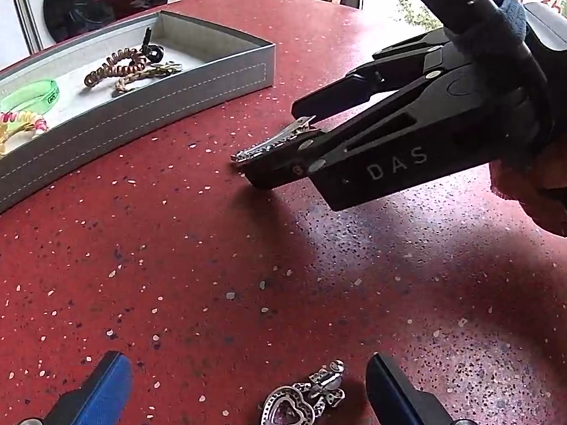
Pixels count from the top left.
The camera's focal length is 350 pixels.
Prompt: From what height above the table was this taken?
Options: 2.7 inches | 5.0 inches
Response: 5.0 inches

